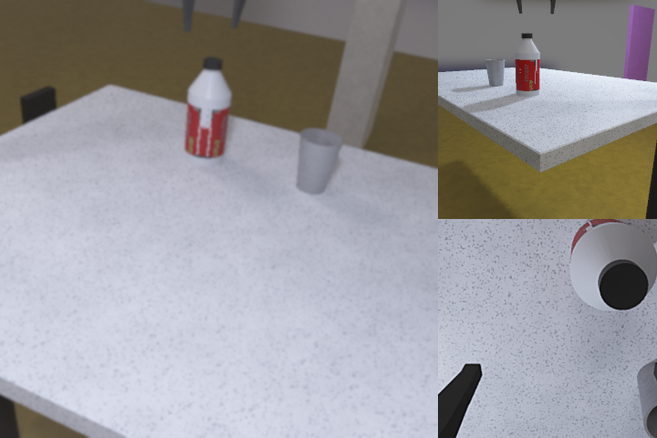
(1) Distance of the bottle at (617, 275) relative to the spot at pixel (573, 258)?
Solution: 55 mm
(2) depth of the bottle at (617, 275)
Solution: 173 mm
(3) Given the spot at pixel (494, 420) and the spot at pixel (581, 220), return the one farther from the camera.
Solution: the spot at pixel (494, 420)
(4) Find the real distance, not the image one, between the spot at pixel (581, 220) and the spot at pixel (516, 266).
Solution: 92 mm
